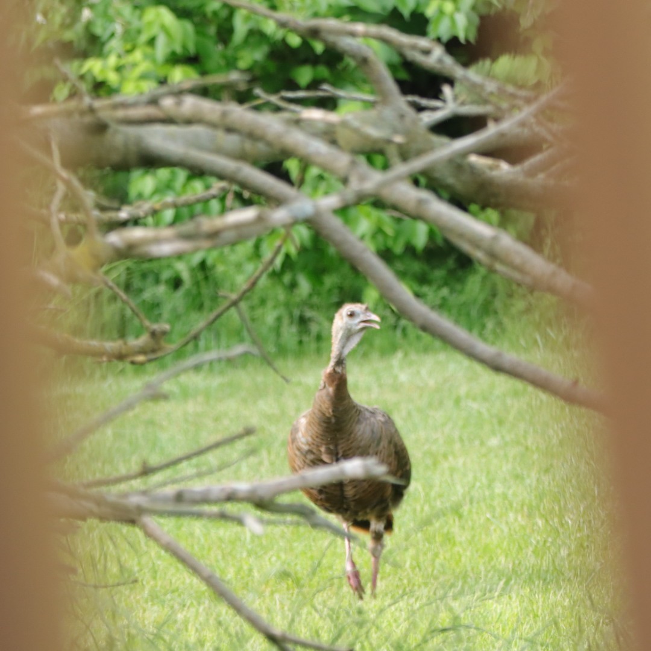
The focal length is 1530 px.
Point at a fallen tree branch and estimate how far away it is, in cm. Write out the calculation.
Pixel: (379, 272)
Opposite edges: (144, 141), (600, 408)
Apparent size = sqrt((600 - 144)^2 + (408 - 141)^2) = 528 px
Actual size: about 89.8 cm
Distance from the camera = focal length * actual size / apparent size = 1530 * 89.8 / 528 = 260.2 cm
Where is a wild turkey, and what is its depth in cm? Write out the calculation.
Pixel: (347, 441)
Opposite edges: (336, 314), (360, 597)
Apparent size = sqrt((360 - 336)^2 + (597 - 314)^2) = 284 px
Actual size: about 90.3 cm
Distance from the camera = focal length * actual size / apparent size = 1530 * 90.3 / 284 = 486.5 cm
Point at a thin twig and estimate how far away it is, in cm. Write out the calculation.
Pixel: (267, 486)
Opposite edges: (126, 504), (386, 469)
Apparent size = sqrt((386 - 126)^2 + (504 - 469)^2) = 262 px
Actual size: about 43.3 cm
Distance from the camera = focal length * actual size / apparent size = 1530 * 43.3 / 262 = 252.9 cm
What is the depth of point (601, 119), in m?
2.34
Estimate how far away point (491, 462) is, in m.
6.02
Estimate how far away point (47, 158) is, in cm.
264.9
